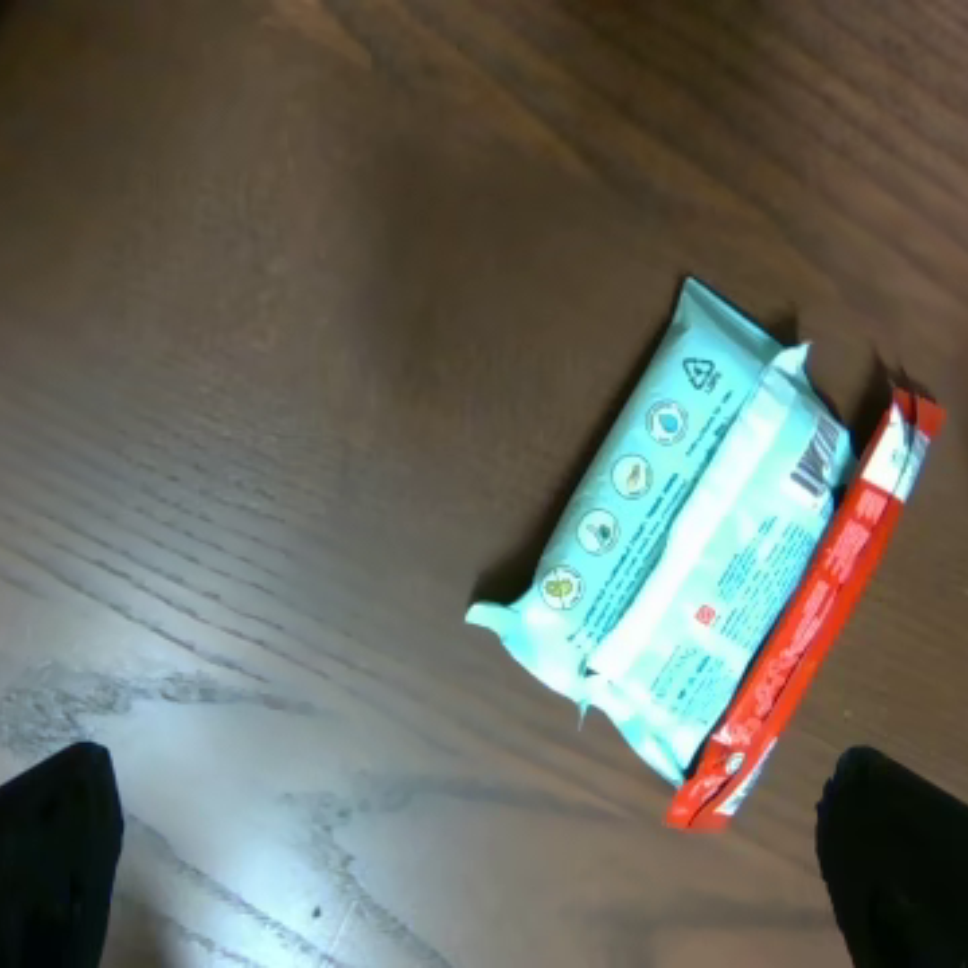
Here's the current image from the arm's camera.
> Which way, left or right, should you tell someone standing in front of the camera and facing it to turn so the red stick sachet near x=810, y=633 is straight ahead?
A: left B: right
A
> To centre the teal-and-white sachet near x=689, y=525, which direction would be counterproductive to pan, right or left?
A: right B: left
B
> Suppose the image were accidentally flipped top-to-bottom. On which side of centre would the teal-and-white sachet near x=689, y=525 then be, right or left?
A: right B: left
A
